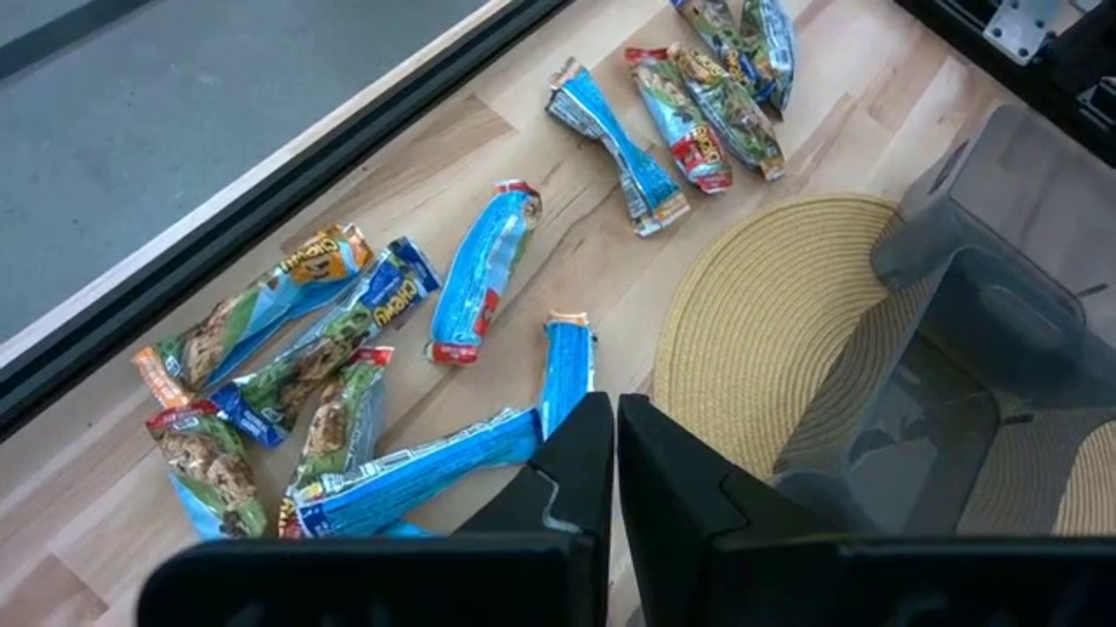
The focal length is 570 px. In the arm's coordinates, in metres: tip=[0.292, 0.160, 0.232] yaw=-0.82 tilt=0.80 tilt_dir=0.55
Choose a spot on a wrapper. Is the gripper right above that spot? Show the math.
Wrapper: pixel (196, 357)
Spot straight below the gripper: (498, 522)
Error right in the image: about -0.160 m
Error up in the image: about 0.072 m
Image right, in the arm's axes = (cos(yaw), sin(yaw)) = (cos(-0.82), sin(-0.82)) = (0.682, -0.731)
Image up, in the arm's axes = (-sin(yaw), cos(yaw)) = (0.731, 0.682)
Move = error right * image right + error up * image up = -0.160 * (0.682, -0.731) + 0.072 * (0.731, 0.682) = (-0.056, 0.166) m
Target = tip + move = (0.292, 0.160) + (-0.056, 0.166) = (0.236, 0.326) m
Distance to move = sqrt((-0.056)^2 + 0.166^2) = 0.175 m
Lined up (within 0.02 m)? 0.175 >= 0.02, so no
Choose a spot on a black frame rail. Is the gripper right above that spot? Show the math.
Black frame rail: pixel (53, 366)
Spot straight below the gripper: (498, 522)
Error right in the image: about -0.228 m
Error up in the image: about 0.066 m
Image right, in the arm's axes = (cos(yaw), sin(yaw)) = (cos(-0.82), sin(-0.82)) = (0.682, -0.731)
Image up, in the arm's axes = (-sin(yaw), cos(yaw)) = (0.731, 0.682)
Move = error right * image right + error up * image up = -0.228 * (0.682, -0.731) + 0.066 * (0.731, 0.682) = (-0.107, 0.212) m
Target = tip + move = (0.292, 0.160) + (-0.107, 0.212) = (0.185, 0.372) m
Distance to move = sqrt((-0.107)^2 + 0.212^2) = 0.237 m
Lined up (within 0.02 m)? 0.237 >= 0.02, so no
